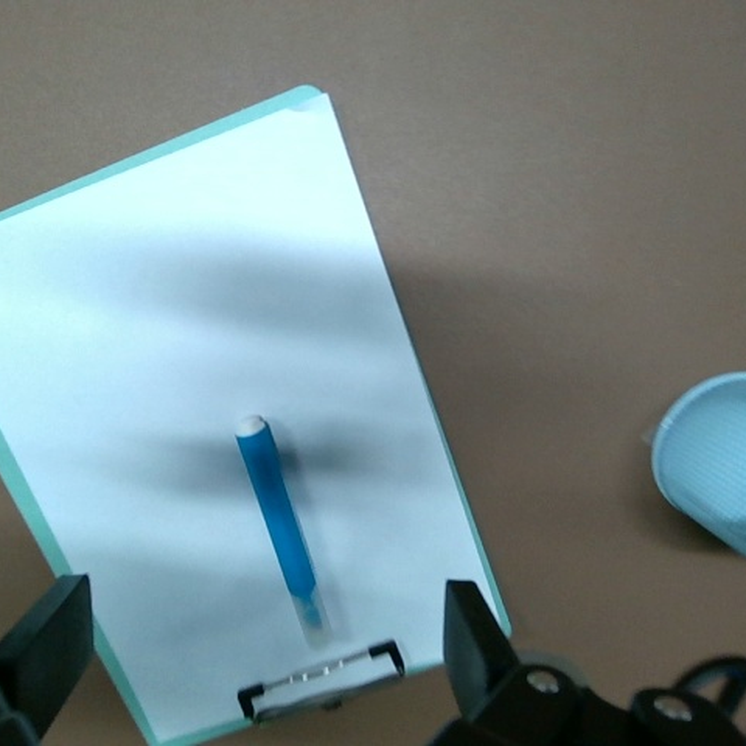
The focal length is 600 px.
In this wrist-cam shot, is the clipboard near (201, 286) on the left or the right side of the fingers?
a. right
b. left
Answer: b.
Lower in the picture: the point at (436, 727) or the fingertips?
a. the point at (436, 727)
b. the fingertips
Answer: a.
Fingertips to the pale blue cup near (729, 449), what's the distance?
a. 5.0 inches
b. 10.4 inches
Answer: b.
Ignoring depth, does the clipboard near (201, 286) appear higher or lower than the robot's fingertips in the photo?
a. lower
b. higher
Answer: b.
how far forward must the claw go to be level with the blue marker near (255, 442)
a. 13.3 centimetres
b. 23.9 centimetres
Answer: a.
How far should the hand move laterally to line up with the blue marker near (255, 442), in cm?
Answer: left by 1.6 centimetres
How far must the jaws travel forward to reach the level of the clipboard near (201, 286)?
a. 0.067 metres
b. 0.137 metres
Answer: b.
